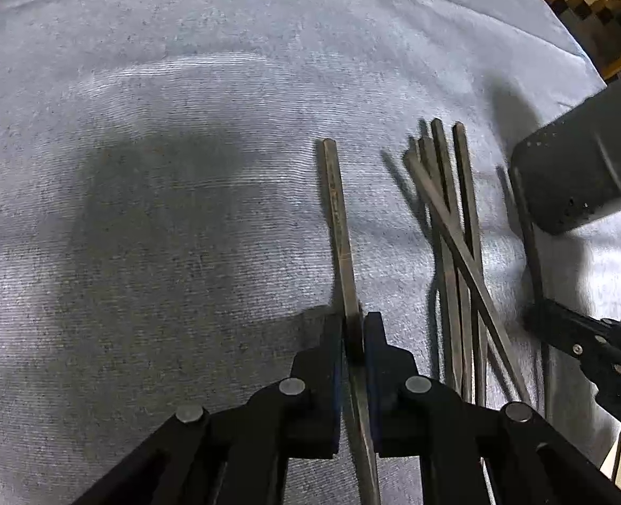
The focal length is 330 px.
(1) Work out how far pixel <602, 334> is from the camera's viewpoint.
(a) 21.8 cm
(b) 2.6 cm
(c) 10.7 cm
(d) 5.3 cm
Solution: c
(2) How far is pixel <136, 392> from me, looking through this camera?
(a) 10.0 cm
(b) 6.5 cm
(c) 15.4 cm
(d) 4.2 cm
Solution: a
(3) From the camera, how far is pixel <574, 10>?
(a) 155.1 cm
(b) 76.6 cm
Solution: a
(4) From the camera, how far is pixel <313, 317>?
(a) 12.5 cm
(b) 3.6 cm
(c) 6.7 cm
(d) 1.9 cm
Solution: a
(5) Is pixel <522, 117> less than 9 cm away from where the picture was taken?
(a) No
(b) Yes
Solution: a
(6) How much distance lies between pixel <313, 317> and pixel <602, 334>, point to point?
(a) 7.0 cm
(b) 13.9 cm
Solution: b
